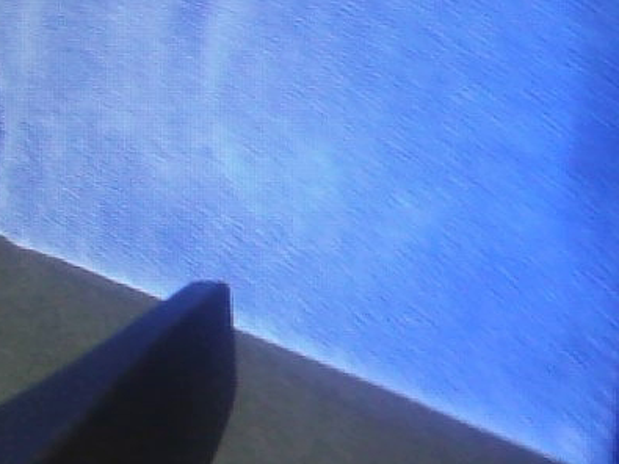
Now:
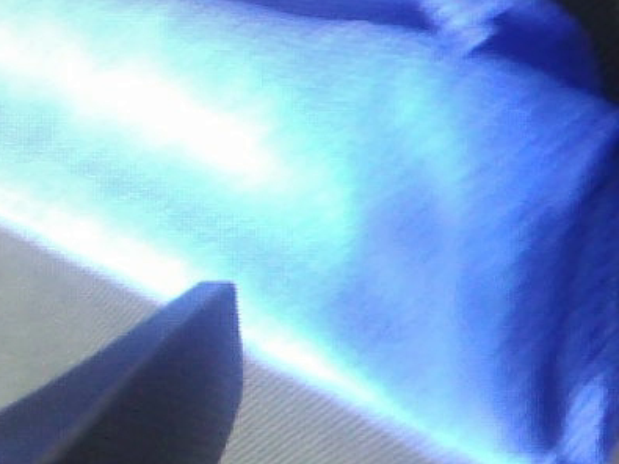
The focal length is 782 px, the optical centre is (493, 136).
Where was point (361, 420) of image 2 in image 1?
[349, 384]
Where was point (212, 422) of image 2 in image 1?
on the gripper
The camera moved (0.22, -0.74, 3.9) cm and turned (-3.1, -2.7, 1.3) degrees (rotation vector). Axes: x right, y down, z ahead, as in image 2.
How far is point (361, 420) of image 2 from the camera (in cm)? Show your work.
Same point in image 1: (349, 384)
Lens distortion: small
Without the rotation = (349, 384) rotated by (3.1, 2.7, -1.3) degrees = (394, 339)
Shift in y = 339 - 420 = -81 px
Pixels from centre = 339 - 136 = 203 px
Depth = (focal length * move down - pixels from centre * move ahead) / shift = (782 * (-0.74) - 203 * 3.9) / (-81) = (-578.68 - 791.7) / (-81) = -1370.38 / (-81) = 16.9 cm
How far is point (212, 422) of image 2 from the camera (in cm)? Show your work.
Same point in image 1: it moves with the camera, so can't triangulate
Depth by eye: about 10.8 cm
